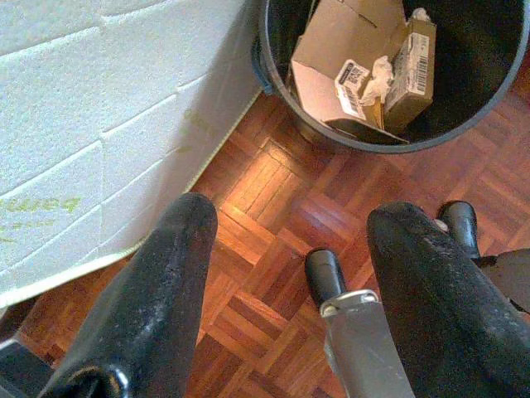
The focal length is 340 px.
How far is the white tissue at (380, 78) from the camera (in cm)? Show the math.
True size ≈ 7.3 cm
Edges: (371, 106), (388, 59)
Apparent size = √((388 - 371)² + (106 - 59)²) = 50 px
Depth = focal length · true size / apparent size = 340 · 7.3 / 50 = 49.6 cm
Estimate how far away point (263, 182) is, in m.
0.69
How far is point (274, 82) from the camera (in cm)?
38.9
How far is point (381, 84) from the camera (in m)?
0.52
